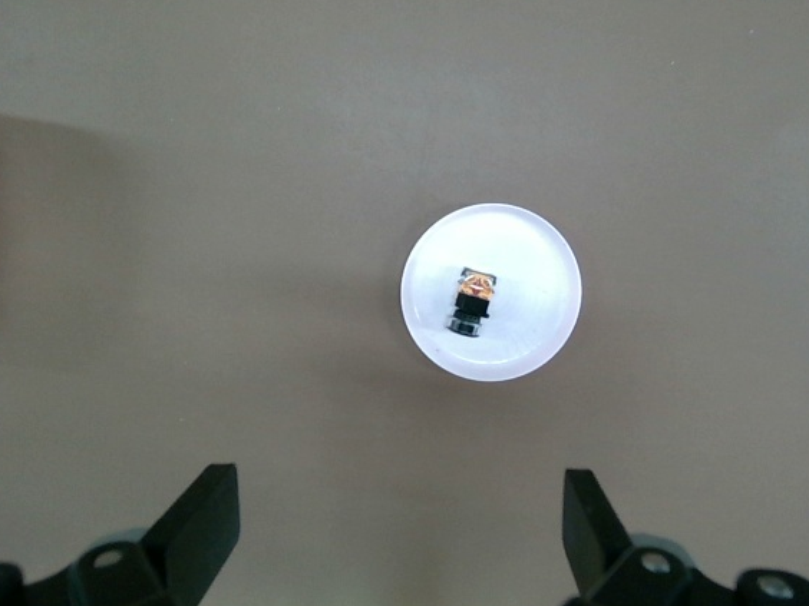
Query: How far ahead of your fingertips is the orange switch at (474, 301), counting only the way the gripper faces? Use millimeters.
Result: Roughly 395 mm.
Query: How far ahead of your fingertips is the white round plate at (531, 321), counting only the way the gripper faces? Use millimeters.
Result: Roughly 422 mm.
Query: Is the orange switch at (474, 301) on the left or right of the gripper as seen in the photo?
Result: Right.
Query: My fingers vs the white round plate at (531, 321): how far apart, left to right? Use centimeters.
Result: Right by 10.9 cm.
